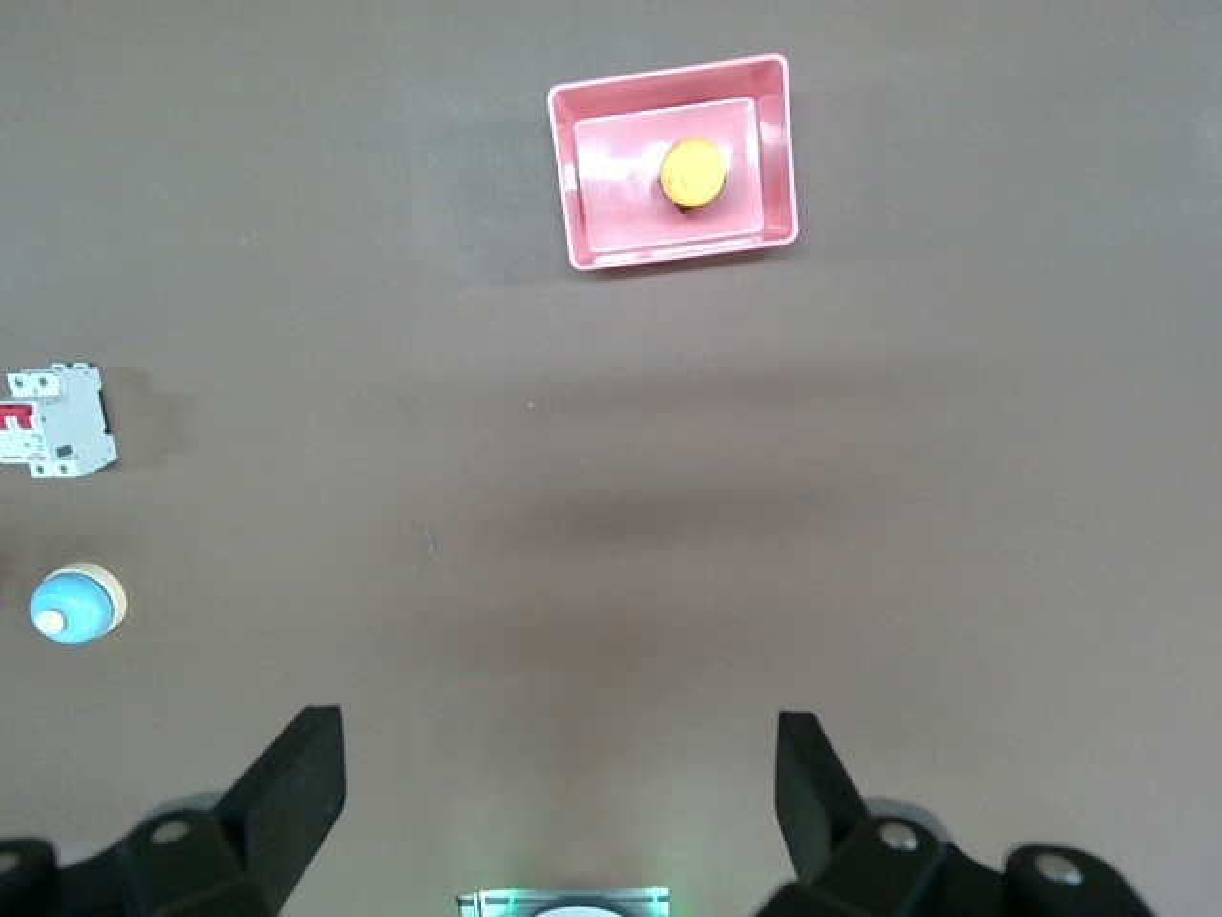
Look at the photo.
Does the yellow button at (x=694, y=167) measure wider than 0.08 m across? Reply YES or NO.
NO
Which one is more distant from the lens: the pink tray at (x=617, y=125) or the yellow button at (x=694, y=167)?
the pink tray
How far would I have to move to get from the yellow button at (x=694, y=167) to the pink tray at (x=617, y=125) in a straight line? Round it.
10 cm
